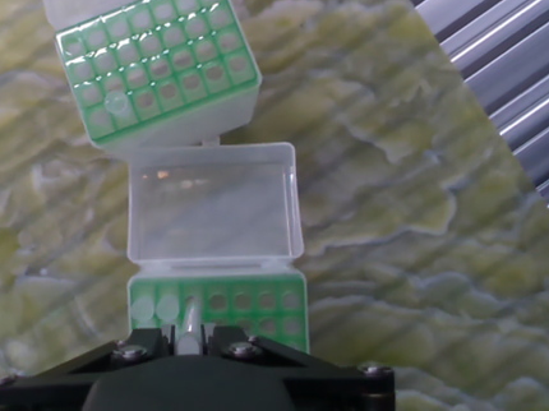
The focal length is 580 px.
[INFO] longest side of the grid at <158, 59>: 121 mm
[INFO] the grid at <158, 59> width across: 84 mm
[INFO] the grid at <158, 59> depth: 395 mm
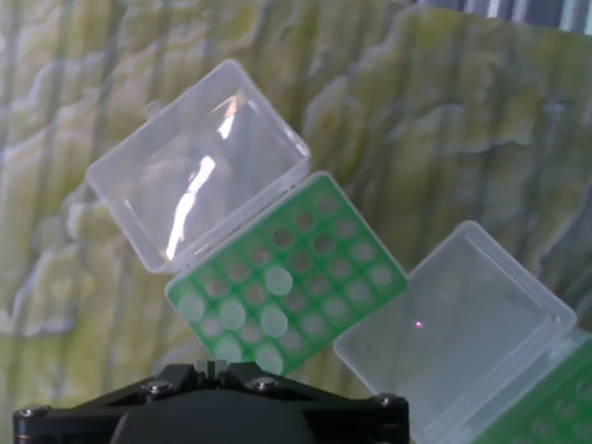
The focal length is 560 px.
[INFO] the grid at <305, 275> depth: 331 mm
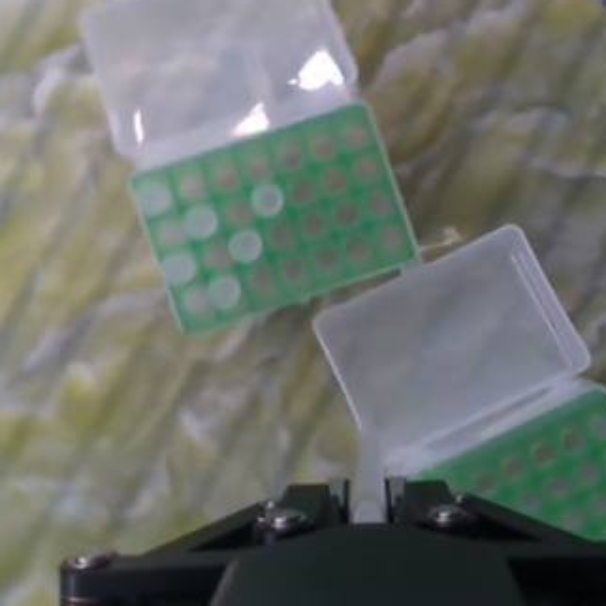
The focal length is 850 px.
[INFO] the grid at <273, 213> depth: 408 mm
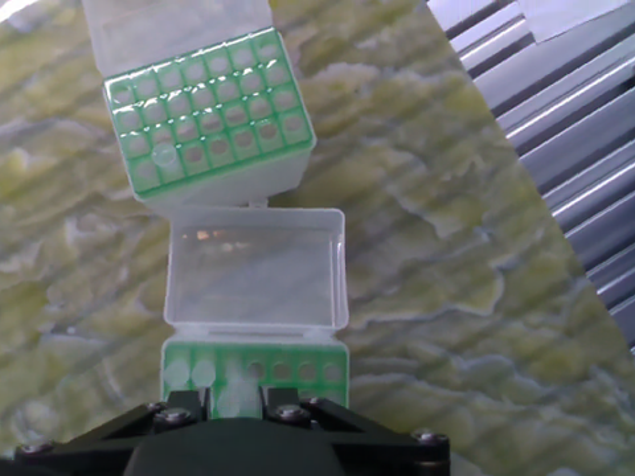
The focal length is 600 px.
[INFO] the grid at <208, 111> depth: 394 mm
